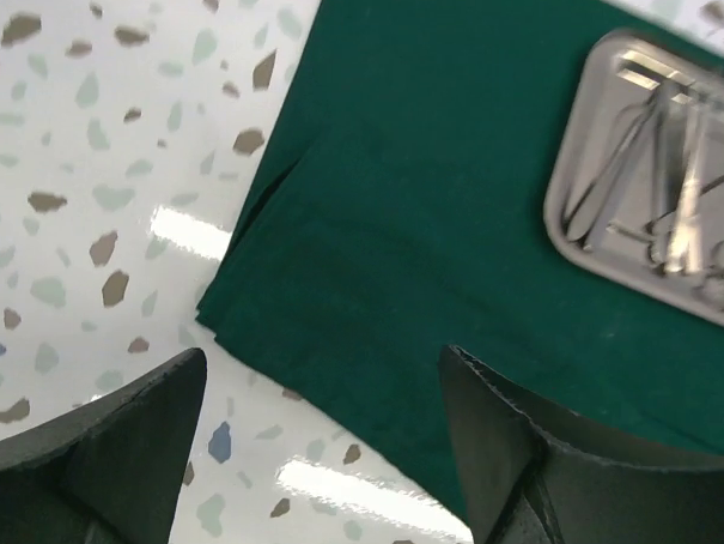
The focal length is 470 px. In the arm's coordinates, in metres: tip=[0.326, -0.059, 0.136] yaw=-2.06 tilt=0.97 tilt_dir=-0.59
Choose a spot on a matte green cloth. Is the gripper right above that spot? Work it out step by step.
Matte green cloth: pixel (390, 241)
Going straight down, the gripper lands at: (303, 346)
Error right in the image ≈ 0.051 m
Error up in the image ≈ 0.062 m
Image right, in the arm's axes = (cos(yaw), sin(yaw)) = (cos(-2.06), sin(-2.06)) = (-0.470, -0.883)
Image up, in the arm's axes = (-sin(yaw), cos(yaw)) = (0.883, -0.470)
Move = error right × image right + error up × image up = 0.051 × (-0.470, -0.883) + 0.062 × (0.883, -0.470) = (0.031, -0.074) m
New position = tip + move = (0.326, -0.059) + (0.031, -0.074) = (0.357, -0.133) m
Length of the move = √(0.031² + (-0.074)²) = 0.080 m
Lined up (within 0.02 m)? 0.080 ≥ 0.02, so no
